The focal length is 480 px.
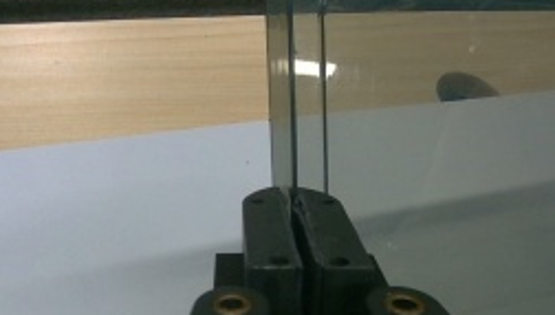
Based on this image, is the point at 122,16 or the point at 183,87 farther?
the point at 122,16

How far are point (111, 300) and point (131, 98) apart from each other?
0.379ft

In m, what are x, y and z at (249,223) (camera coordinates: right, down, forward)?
(-0.006, 0.013, 0.093)

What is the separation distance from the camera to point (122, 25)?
272 millimetres

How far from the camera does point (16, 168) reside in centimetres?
18.1

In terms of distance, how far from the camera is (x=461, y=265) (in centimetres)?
19.2

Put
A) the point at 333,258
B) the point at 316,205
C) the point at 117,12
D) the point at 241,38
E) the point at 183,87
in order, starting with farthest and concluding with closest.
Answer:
1. the point at 117,12
2. the point at 241,38
3. the point at 183,87
4. the point at 316,205
5. the point at 333,258

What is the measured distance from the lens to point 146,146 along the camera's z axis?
204 mm

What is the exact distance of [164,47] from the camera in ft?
0.889

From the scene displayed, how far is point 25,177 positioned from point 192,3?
48.53 inches

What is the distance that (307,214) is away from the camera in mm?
97

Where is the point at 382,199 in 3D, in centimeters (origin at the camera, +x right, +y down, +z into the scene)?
(4.0, 1.6, 18.6)

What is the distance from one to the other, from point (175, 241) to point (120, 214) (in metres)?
0.024

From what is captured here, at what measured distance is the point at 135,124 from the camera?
234 mm

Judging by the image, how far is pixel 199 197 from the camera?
197 millimetres

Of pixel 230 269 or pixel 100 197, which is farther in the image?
pixel 100 197

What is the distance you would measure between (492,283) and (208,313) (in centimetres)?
16.2
